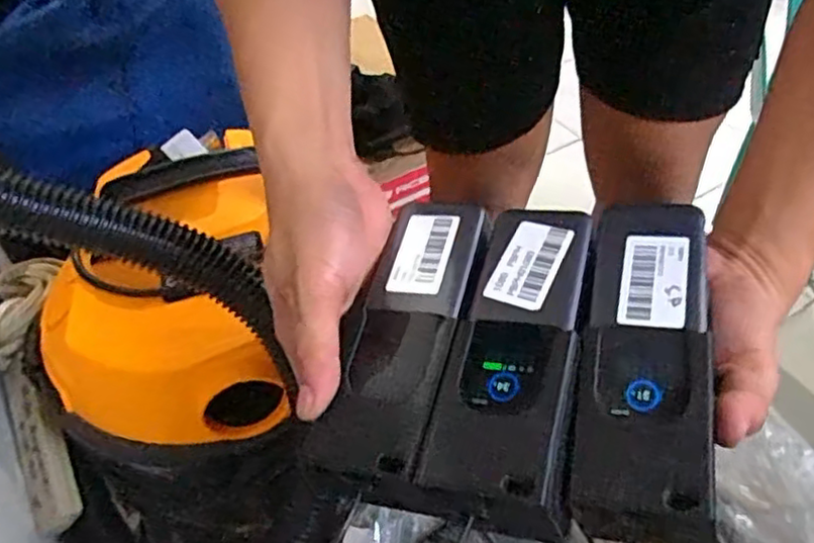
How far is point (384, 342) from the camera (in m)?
0.333
